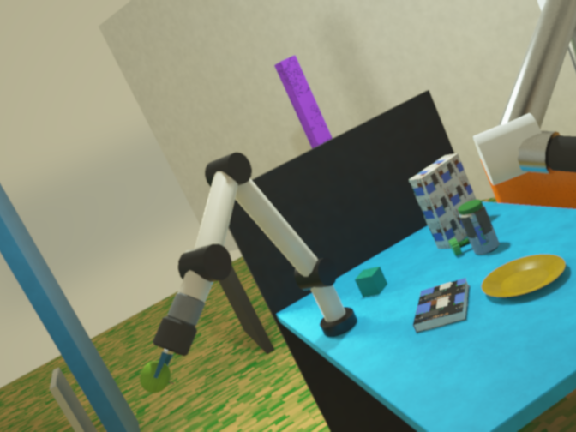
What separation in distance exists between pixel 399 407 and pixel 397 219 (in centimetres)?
96.8

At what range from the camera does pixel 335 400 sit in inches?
80.53

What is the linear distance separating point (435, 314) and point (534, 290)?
0.739ft

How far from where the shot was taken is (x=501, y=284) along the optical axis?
1451mm

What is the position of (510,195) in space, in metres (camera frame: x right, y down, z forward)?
(0.758, -0.072, 2.110)

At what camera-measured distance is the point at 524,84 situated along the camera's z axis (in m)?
1.028

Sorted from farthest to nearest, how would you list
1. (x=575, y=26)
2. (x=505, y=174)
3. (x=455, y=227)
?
(x=455, y=227) → (x=575, y=26) → (x=505, y=174)

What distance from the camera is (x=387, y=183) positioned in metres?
2.048

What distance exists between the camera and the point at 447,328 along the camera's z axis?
1.379m

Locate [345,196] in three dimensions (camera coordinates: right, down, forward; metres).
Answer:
(0.183, -0.062, 2.006)

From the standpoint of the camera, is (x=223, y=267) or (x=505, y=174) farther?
(x=223, y=267)

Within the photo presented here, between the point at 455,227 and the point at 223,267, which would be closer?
the point at 223,267

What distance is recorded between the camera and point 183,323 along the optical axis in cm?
121.1

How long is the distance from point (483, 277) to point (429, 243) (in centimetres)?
41.2

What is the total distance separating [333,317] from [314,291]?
0.279ft

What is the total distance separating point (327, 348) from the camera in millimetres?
1561

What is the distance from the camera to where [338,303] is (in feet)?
5.283
